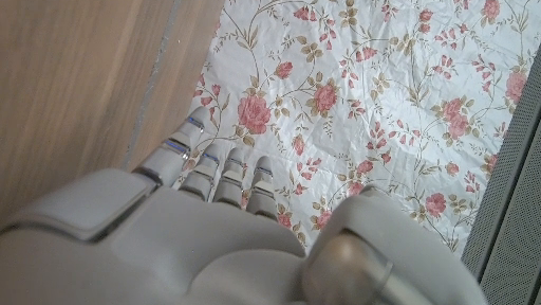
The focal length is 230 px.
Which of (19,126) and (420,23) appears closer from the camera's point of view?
(19,126)

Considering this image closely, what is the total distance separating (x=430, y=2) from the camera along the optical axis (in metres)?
0.627

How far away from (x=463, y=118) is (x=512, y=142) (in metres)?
0.863

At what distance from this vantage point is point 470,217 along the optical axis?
0.703 m

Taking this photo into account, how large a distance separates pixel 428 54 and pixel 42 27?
0.757m

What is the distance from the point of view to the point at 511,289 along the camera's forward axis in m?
1.159

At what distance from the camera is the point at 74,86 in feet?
0.439

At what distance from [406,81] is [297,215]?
0.420m

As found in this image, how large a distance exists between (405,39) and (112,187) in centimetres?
72.3

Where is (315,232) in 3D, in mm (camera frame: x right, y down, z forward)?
(109, 185, 604)

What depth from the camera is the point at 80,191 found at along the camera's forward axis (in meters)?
0.061

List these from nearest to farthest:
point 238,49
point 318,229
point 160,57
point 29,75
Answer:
point 29,75 → point 160,57 → point 238,49 → point 318,229

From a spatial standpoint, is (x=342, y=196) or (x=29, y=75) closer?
(x=29, y=75)

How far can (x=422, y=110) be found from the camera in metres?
0.648

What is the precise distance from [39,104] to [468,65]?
861 mm

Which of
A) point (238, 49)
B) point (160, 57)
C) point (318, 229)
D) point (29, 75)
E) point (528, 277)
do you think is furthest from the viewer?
point (528, 277)

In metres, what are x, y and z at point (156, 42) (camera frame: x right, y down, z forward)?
(-0.118, -0.105, 0.232)

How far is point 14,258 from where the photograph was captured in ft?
0.139

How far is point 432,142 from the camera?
0.659 m

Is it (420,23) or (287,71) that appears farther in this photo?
(420,23)

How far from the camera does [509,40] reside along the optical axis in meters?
0.683

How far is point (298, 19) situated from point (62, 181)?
547mm

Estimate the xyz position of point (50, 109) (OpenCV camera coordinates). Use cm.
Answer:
(-12.4, -2.2, 12.1)
